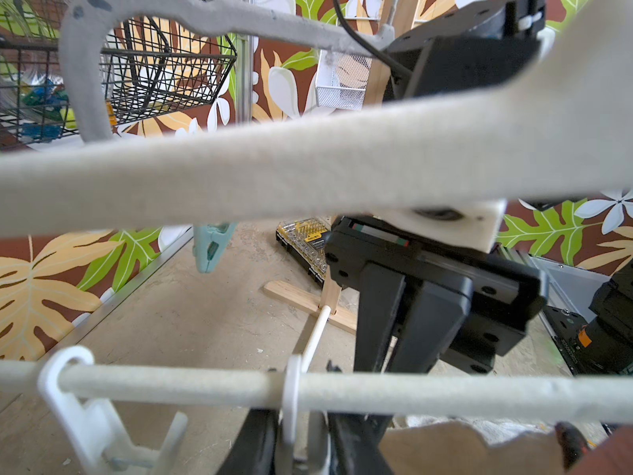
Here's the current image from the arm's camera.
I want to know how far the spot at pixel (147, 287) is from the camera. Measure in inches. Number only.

16.7

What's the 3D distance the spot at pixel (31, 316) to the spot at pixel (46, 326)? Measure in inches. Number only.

1.1

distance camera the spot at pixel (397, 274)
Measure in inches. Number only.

5.1

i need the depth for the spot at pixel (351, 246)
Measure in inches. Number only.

5.6

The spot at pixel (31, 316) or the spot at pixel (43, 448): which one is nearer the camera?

spot at pixel (43, 448)

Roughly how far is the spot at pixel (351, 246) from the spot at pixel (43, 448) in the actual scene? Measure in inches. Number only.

14.3

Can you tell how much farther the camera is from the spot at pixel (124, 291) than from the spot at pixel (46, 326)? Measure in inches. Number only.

3.7

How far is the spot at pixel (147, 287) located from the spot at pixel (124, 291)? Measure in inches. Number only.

1.6

